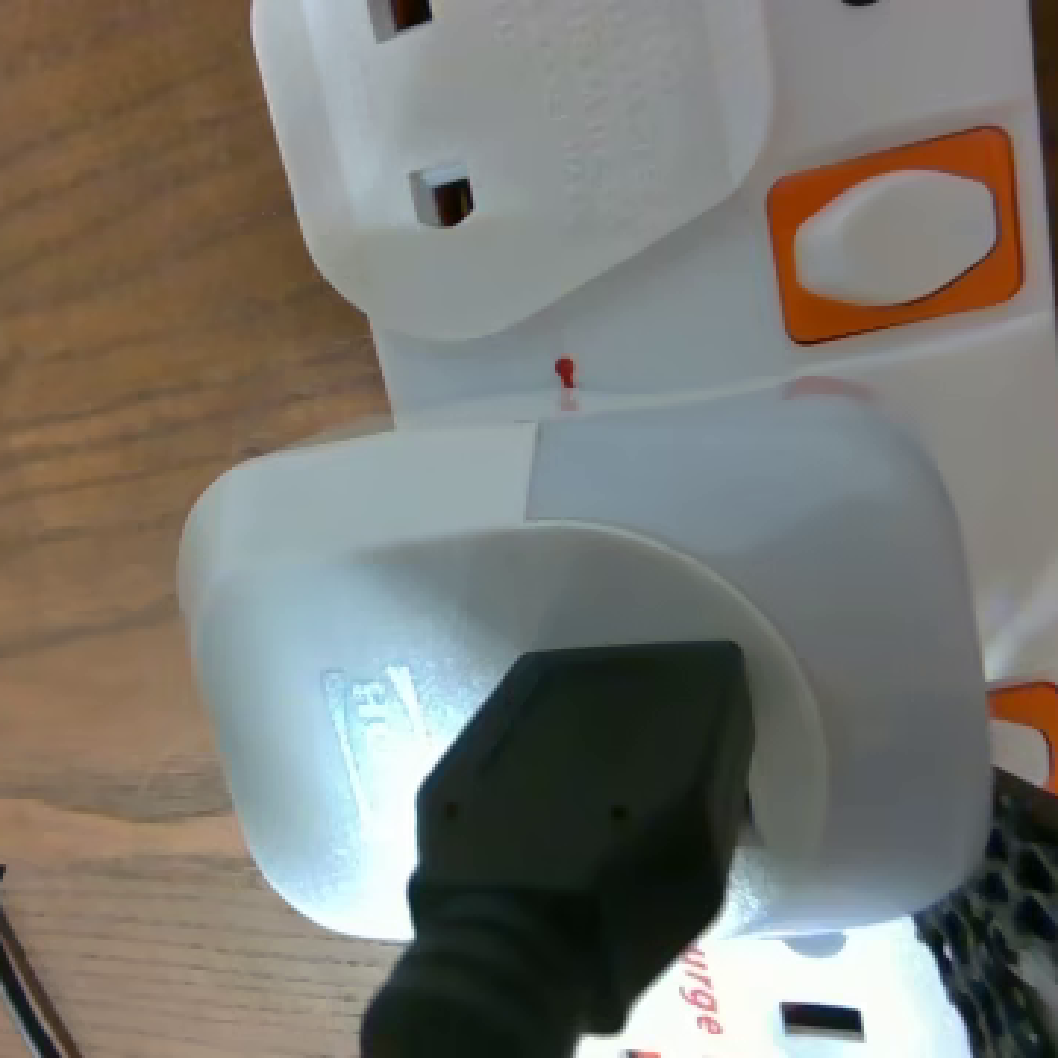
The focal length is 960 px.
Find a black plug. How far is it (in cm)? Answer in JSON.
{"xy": [586, 783], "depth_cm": 5.2}
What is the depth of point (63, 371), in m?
0.160
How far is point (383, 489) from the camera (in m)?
0.080
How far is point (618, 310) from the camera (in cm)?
9.6
